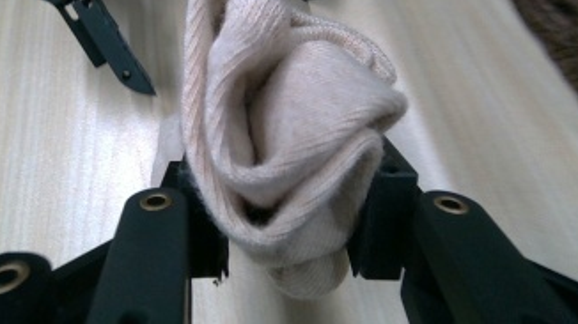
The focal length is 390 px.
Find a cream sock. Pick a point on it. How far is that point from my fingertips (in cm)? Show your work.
Where the fingertips would meet: pixel (273, 134), depth: about 11.2 cm
Cream sock: pixel (291, 100), depth: about 7.4 cm
Ahead = object depth - fingertip depth = 7.4 - 11.2 = -3.8 cm
Right of the fingertips: about 0.1 cm
Down from the fingertips: about -0.9 cm
Total distance = sqrt(ahead^2 + right^2 + down^2) = sqrt((-3.8)^2 + 0.1^2 + (-0.9)^2) = 3.9 cm
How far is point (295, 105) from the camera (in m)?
0.07
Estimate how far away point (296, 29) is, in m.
0.08
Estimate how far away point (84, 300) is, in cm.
6.4
